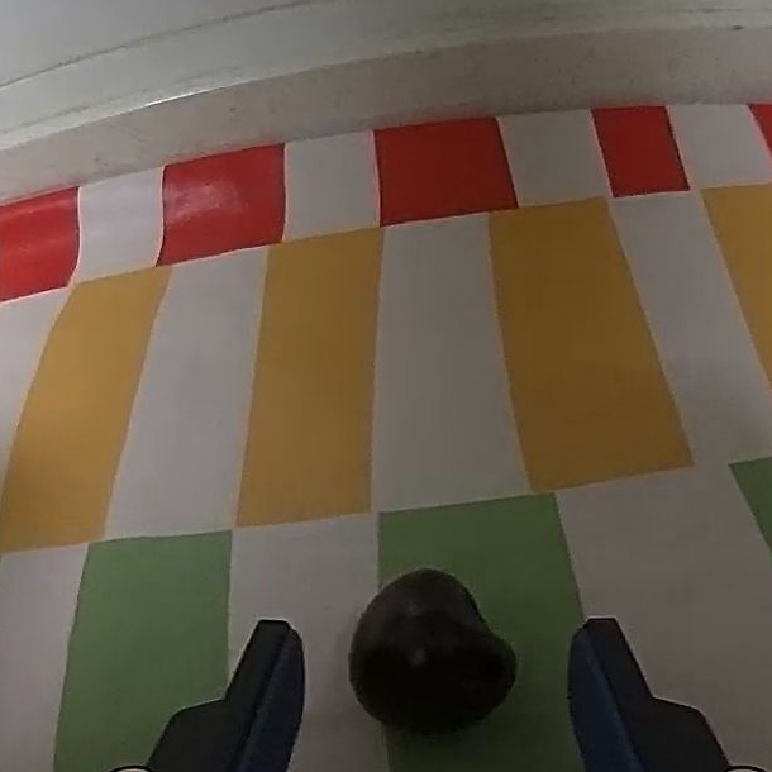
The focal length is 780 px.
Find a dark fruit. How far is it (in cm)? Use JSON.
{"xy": [432, 663], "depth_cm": 12.0}
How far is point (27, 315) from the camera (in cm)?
23.2
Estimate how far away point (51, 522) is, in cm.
17.3
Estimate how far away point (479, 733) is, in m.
0.131
